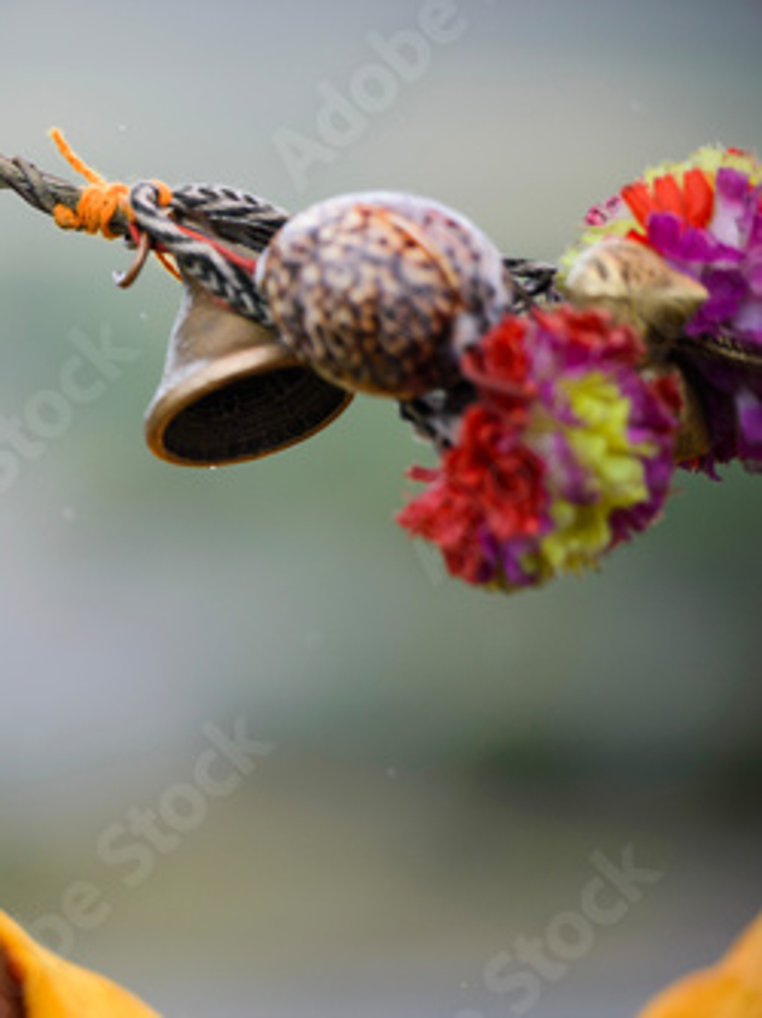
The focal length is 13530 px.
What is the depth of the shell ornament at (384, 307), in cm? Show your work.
Opposite edges: (258, 288), (510, 290)
Actual size ≈ 4.7 cm
Size in pixels = √((510 − 258)² + (290 − 288)²) = 252 px
Depth = focal length × actual size ÷ size in pixels = 13530 × 4.7 ÷ 252 = 252.3 cm
